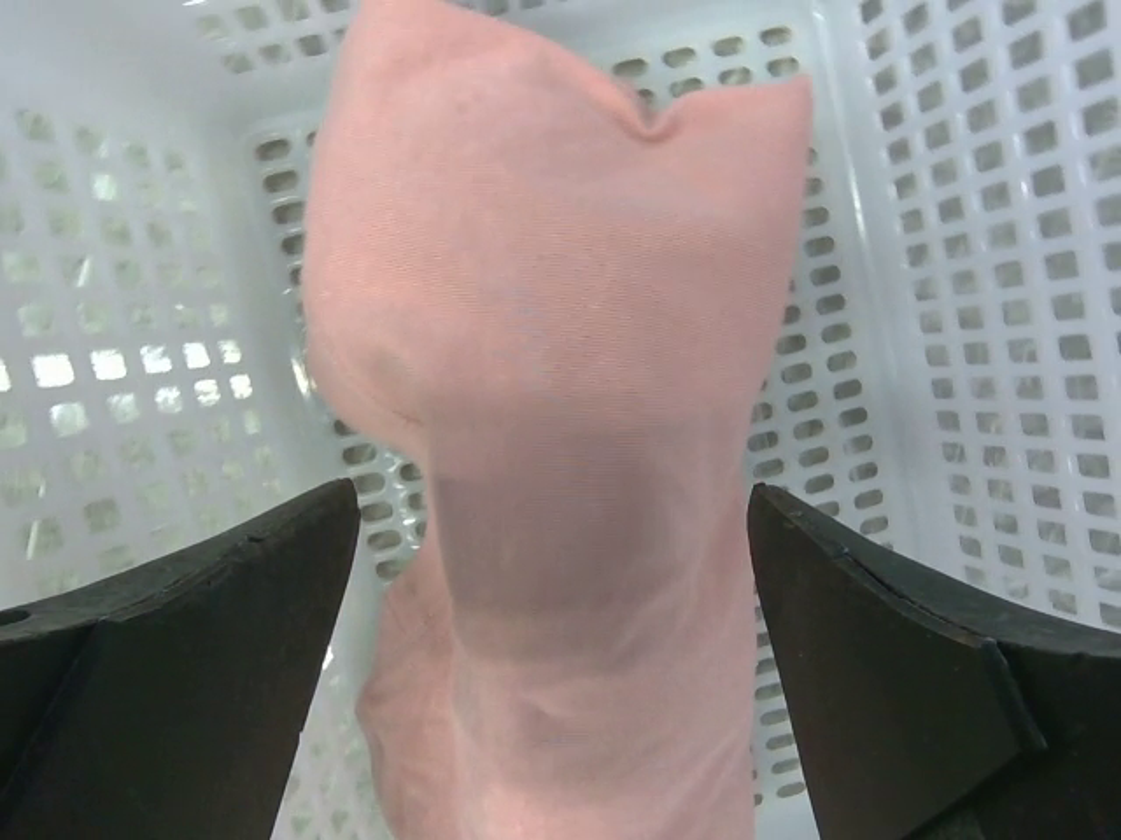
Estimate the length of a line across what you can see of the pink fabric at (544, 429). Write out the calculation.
Actual size ≈ 10.6 cm
Edges: (340, 413), (743, 446)
Size in the image = √((743 - 340)² + (446 - 413)²) = 404 px
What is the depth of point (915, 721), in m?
0.08
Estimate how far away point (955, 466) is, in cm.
21.8
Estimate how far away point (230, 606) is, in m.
0.10
